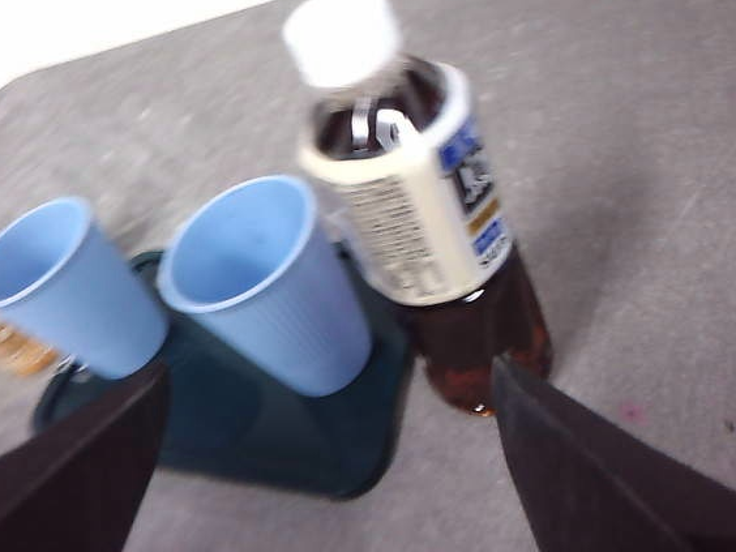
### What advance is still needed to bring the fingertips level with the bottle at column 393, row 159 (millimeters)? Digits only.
73

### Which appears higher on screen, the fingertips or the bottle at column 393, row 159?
the bottle at column 393, row 159

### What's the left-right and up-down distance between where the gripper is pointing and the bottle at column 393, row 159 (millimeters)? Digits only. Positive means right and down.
(+19, -29)

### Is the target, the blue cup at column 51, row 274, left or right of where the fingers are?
left

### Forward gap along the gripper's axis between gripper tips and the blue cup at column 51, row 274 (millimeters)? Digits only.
198

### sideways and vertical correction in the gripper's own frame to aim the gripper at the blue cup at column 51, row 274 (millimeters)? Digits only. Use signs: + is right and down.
(-157, +68)

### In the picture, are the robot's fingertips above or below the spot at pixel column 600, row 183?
below

